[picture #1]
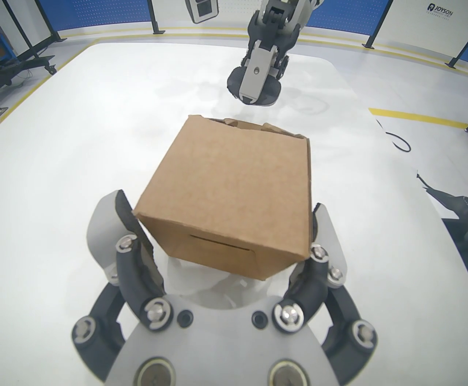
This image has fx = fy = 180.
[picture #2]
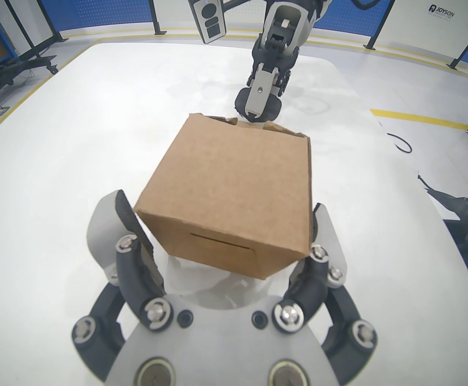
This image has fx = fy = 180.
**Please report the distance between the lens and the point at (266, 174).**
10 cm

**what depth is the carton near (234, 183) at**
9 cm

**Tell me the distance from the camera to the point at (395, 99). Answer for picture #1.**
146 cm

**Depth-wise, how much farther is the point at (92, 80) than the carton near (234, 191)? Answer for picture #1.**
21 cm

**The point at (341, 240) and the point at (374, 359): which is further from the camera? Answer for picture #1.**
The point at (341, 240)

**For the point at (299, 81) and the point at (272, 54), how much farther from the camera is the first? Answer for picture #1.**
18 cm

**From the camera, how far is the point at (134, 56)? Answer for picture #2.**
36 cm

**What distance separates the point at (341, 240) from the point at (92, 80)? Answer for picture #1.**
45 cm

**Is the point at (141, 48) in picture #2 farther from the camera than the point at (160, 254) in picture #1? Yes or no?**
Yes

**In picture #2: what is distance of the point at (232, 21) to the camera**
218 cm

